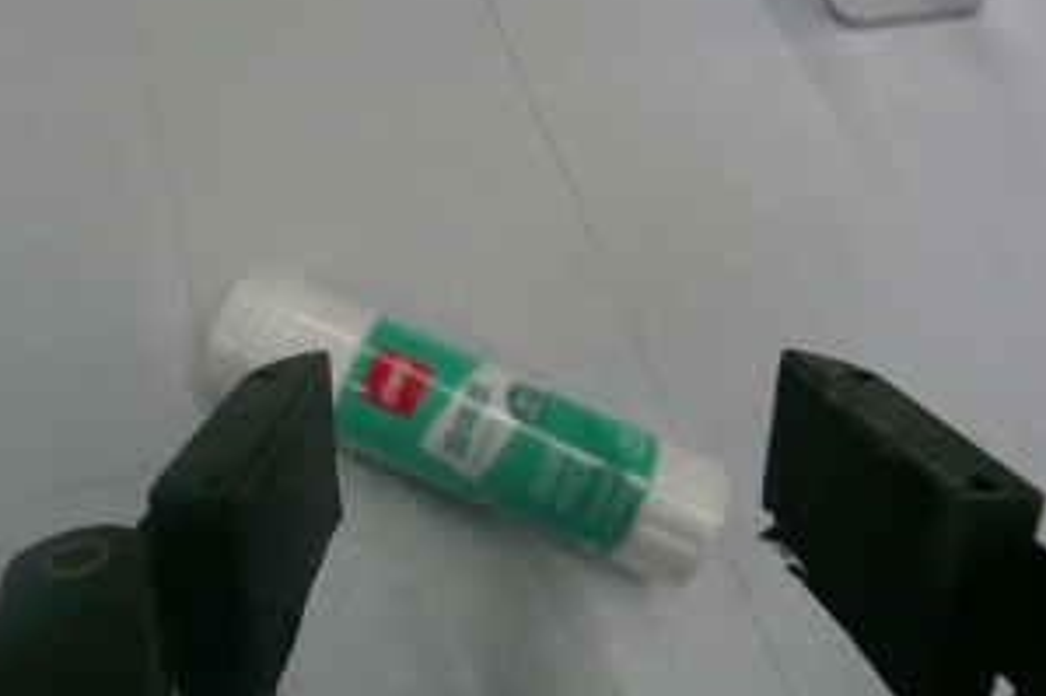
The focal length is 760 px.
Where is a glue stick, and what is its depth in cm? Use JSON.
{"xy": [477, 431], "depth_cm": 13.4}
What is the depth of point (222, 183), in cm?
17.3
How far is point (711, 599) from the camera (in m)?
0.15
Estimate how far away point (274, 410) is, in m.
0.08
